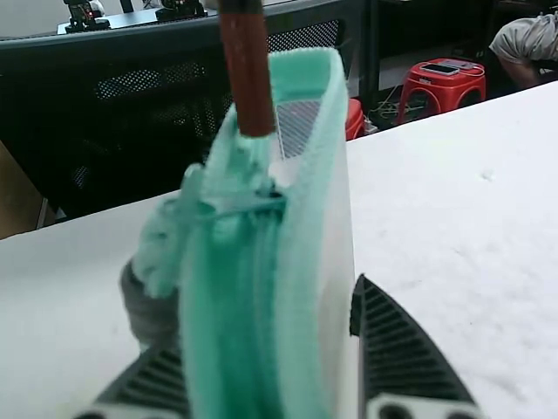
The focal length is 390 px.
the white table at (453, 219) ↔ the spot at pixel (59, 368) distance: 14.5 in.
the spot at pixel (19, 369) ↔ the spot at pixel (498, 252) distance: 16.1 in.
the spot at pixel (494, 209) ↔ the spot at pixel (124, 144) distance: 17.0 in.
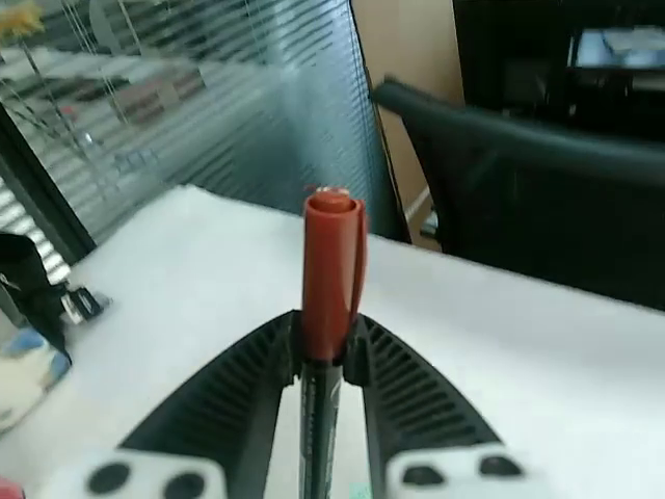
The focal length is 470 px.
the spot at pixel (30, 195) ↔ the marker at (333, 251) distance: 24.1 in.
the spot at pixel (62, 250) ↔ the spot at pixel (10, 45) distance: 10.2 in.
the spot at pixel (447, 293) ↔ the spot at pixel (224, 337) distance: 9.9 in.
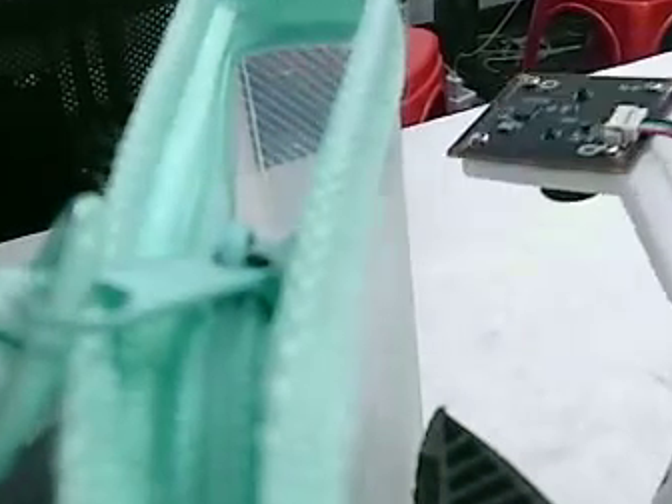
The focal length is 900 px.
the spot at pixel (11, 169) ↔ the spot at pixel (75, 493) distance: 18.9 in.
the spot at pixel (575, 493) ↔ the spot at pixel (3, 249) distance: 12.5 in.
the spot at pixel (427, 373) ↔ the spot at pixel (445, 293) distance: 2.2 in.
